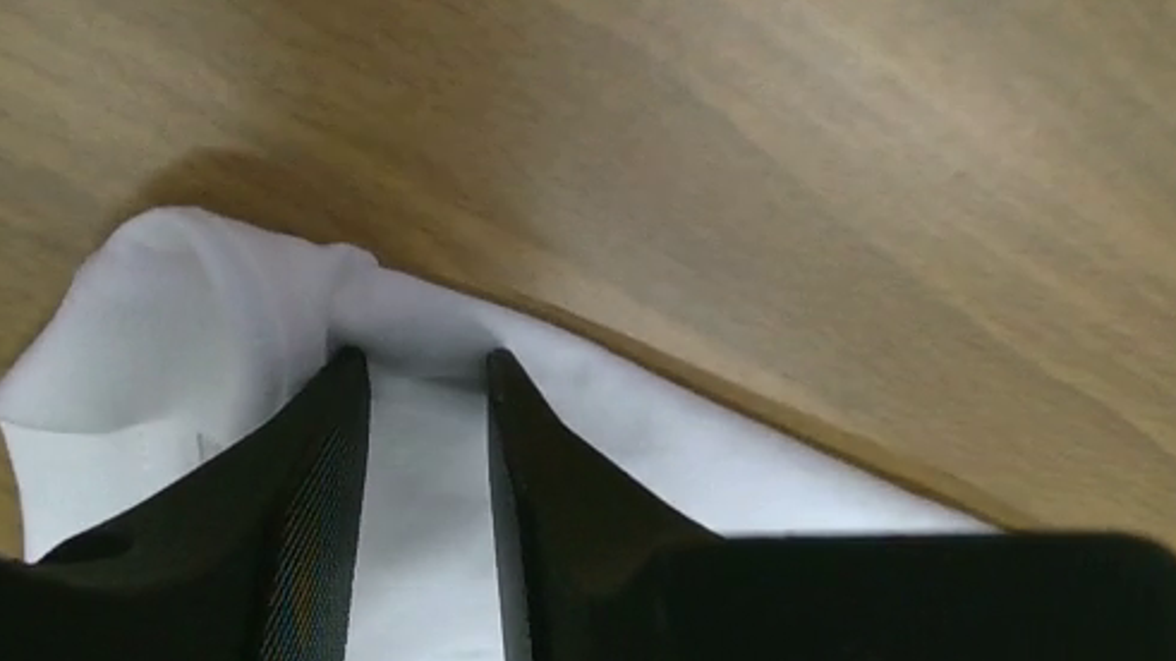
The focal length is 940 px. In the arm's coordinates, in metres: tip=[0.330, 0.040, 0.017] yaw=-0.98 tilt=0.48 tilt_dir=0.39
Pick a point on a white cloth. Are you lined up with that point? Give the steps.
White cloth: pixel (185, 331)
Spot straight below the gripper: (419, 355)
Offset right in the image: about -0.037 m
Offset up in the image: about 0.008 m
Image right, in the arm's axes = (cos(yaw), sin(yaw)) = (cos(-0.98), sin(-0.98)) = (0.557, -0.830)
Image up, in the arm's axes = (-sin(yaw), cos(yaw)) = (0.830, 0.557)
Move = offset right * image right + offset up * image up = -0.037 * (0.557, -0.830) + 0.008 * (0.830, 0.557) = (-0.014, 0.035) m
Target = tip + move = (0.330, 0.040) + (-0.014, 0.035) = (0.316, 0.075) m
Length of the move = sqrt((-0.014)^2 + 0.035^2) = 0.038 m
Lined up (within 0.02 m)? 0.038 >= 0.02, so no
